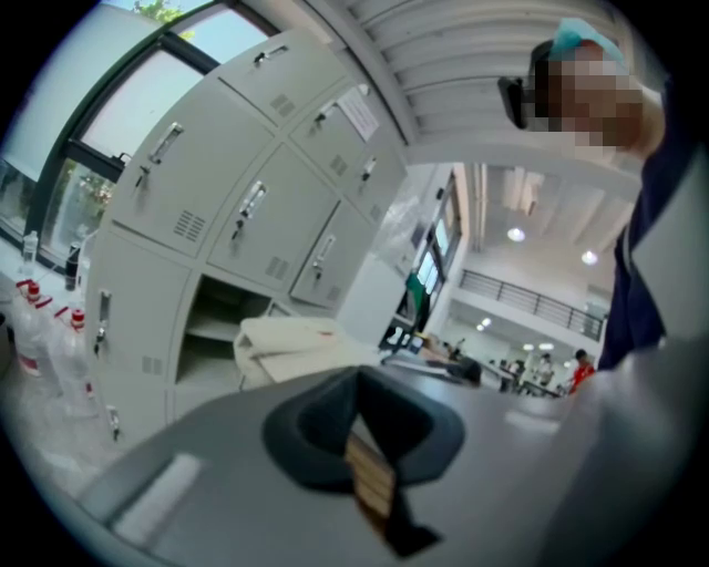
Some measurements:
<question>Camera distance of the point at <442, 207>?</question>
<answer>3.112 metres from the camera.</answer>
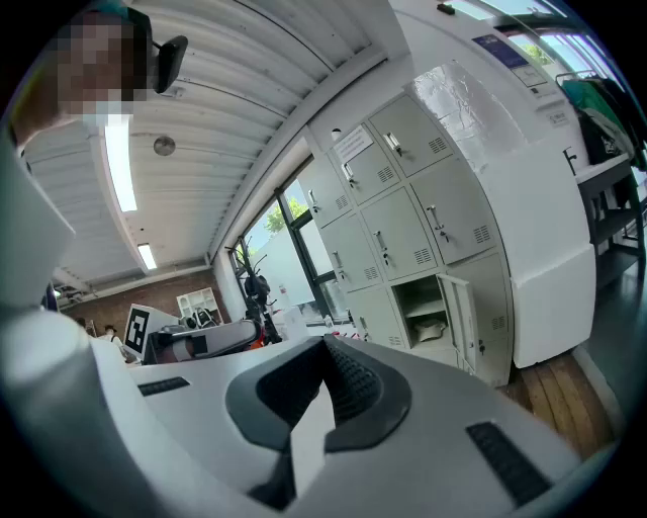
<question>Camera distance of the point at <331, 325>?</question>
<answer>1.753 metres from the camera.</answer>
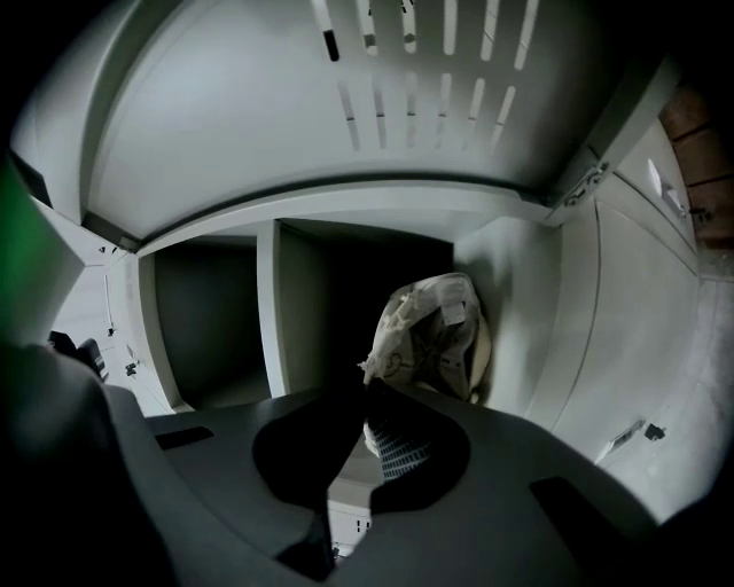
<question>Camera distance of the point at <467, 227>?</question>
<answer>0.152 metres from the camera.</answer>
